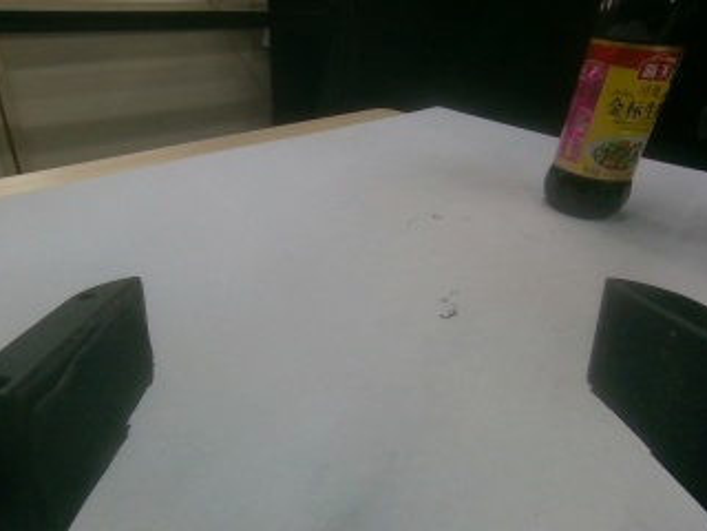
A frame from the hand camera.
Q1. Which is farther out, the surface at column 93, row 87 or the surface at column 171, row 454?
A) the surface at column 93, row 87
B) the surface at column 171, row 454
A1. A

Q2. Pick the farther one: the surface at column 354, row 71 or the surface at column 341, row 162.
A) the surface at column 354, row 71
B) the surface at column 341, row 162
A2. A

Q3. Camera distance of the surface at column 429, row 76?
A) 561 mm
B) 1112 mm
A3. B

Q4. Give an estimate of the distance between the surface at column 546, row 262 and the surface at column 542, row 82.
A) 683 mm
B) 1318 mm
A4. A

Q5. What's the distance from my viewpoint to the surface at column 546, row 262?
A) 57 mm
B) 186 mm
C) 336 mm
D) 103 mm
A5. C

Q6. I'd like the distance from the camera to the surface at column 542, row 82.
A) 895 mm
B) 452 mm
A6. A

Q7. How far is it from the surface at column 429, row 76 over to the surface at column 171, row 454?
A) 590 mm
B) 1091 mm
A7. B

